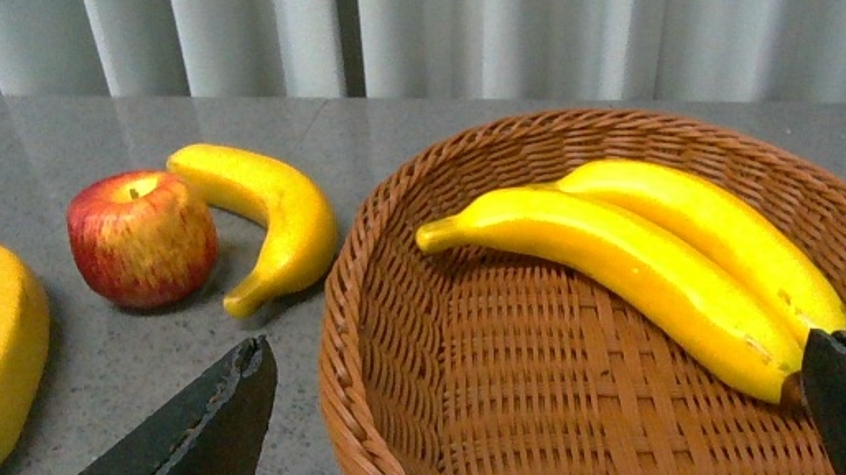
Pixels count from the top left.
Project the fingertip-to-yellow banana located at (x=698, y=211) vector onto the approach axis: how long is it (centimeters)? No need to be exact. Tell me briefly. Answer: Approximately 23 centimetres.
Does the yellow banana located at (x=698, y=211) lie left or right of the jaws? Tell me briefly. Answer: My answer: right.
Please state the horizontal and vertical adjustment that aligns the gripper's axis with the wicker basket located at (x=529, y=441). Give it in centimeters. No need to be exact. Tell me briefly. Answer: Translate 2 centimetres to the right and 15 centimetres down.
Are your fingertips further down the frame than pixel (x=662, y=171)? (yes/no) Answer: Yes.
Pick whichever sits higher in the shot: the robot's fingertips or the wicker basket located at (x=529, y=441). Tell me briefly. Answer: In the shot, the robot's fingertips appear higher than the wicker basket located at (x=529, y=441).
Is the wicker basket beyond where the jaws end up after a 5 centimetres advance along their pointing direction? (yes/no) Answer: yes
